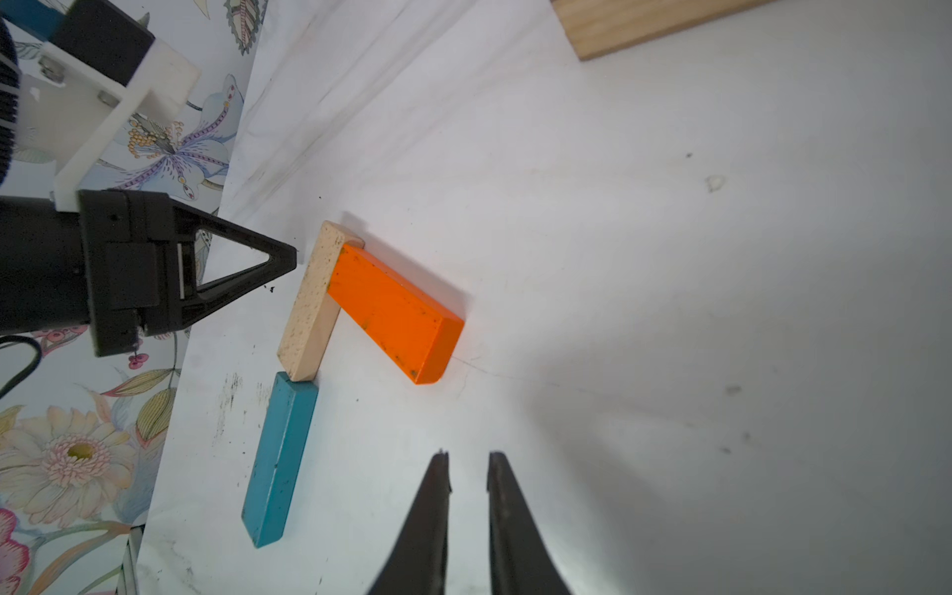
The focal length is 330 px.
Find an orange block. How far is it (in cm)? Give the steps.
Pixel: (408, 323)
Opposite edges: (372, 338), (411, 284)
Size in pixels = √((411 − 372)² + (338 − 284)²) = 67 px
True size ≈ 2.9 cm
Distance from the camera = focal length × true size ÷ size in pixels = 330 × 2.9 ÷ 67 = 14.3 cm
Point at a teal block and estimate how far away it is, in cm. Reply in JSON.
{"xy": [292, 401], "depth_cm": 19.0}
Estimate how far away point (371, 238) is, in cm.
19.0
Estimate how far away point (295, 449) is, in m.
0.196
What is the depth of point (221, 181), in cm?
45.0
